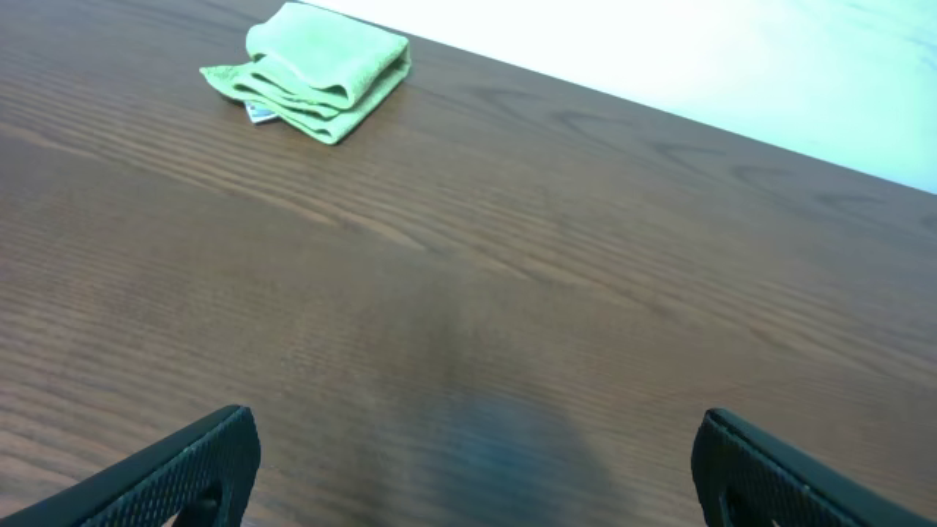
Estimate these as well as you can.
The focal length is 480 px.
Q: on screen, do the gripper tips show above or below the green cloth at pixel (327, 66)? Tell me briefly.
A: In the photo, the gripper tips are below the green cloth at pixel (327, 66).
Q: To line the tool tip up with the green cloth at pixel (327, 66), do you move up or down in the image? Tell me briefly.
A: Up, as the camera sees it.
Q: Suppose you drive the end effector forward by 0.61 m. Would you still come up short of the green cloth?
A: no
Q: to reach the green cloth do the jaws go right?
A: no
